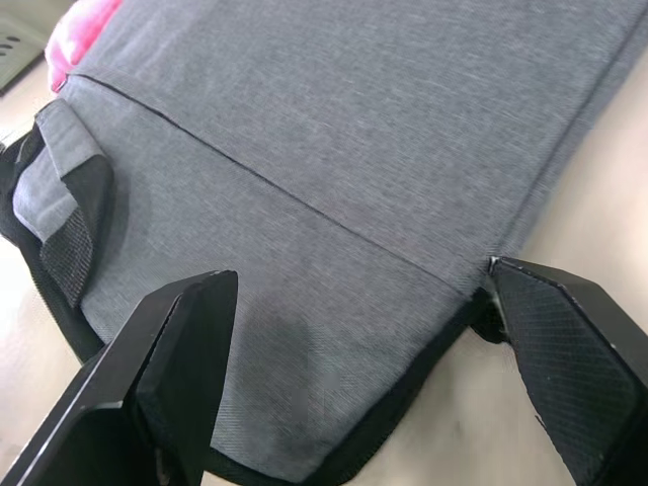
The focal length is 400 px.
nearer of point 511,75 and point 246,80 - Point 511,75.
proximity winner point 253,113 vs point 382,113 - Point 382,113.
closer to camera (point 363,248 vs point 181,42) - Point 363,248.
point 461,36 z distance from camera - 11.7 cm.
